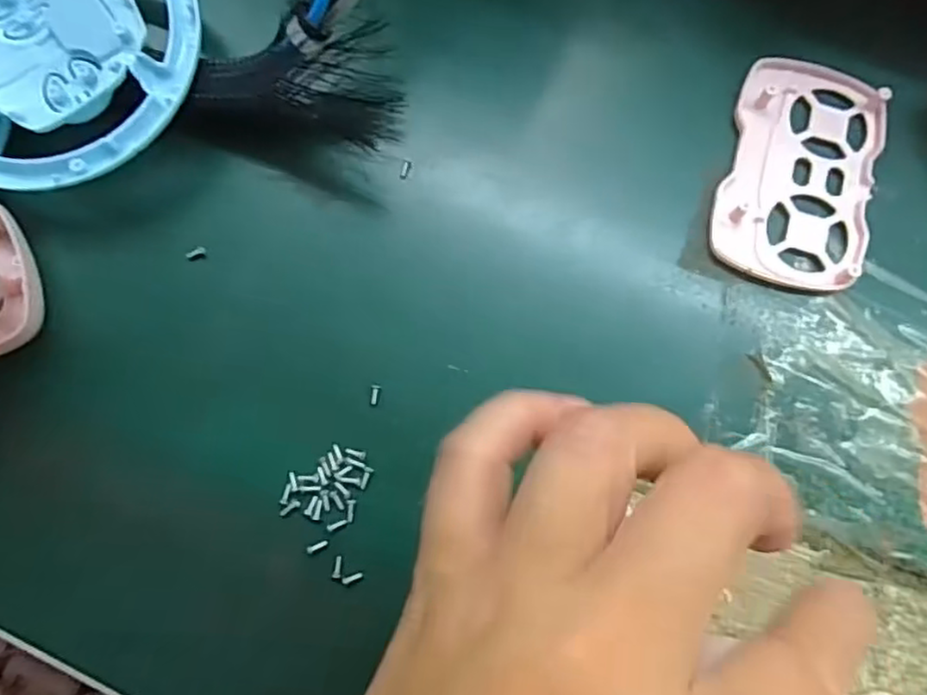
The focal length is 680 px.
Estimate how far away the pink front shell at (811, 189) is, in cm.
25.4
